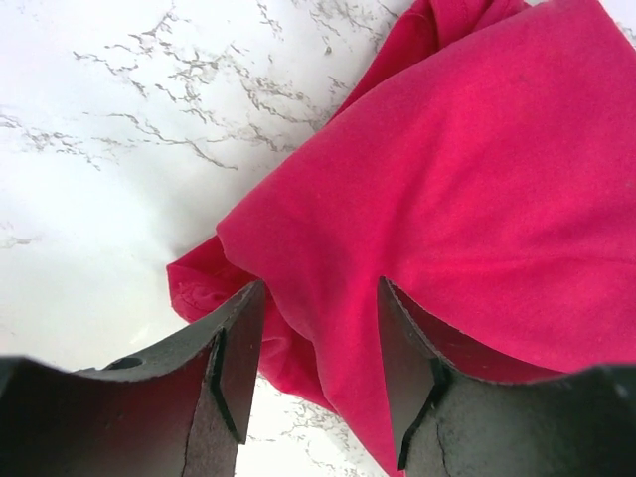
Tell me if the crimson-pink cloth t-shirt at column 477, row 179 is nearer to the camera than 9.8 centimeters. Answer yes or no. no
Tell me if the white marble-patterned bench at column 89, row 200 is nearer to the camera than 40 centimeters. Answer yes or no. yes
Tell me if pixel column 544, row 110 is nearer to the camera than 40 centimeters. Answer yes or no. yes
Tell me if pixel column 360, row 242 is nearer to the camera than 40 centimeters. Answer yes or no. yes
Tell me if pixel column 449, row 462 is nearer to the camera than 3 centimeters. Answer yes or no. no
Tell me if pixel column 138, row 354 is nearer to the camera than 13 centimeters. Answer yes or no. yes
